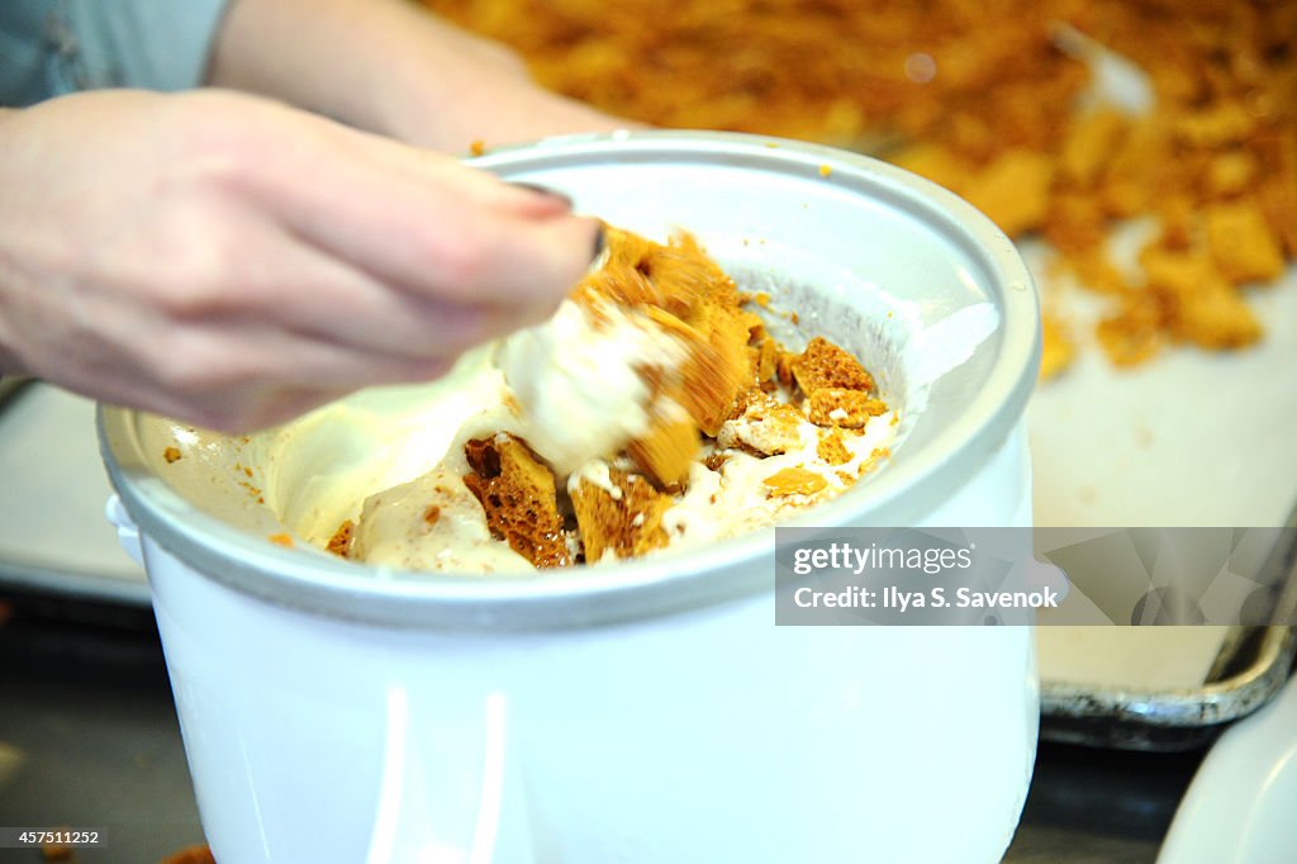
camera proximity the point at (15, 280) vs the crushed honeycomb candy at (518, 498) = The point at (15, 280)
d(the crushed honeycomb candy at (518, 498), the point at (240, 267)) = 3.9 inches
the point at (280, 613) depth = 12.8 inches
